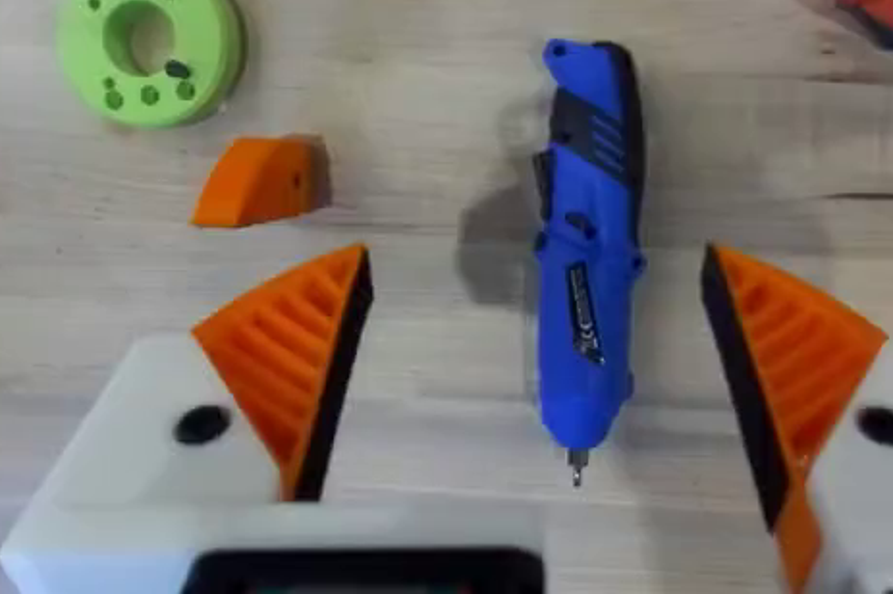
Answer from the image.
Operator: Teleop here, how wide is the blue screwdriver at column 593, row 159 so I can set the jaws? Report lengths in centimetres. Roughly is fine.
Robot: 5 centimetres
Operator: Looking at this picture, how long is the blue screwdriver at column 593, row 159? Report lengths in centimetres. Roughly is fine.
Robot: 20 centimetres
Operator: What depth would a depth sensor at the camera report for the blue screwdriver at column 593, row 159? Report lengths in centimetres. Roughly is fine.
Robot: 34 centimetres
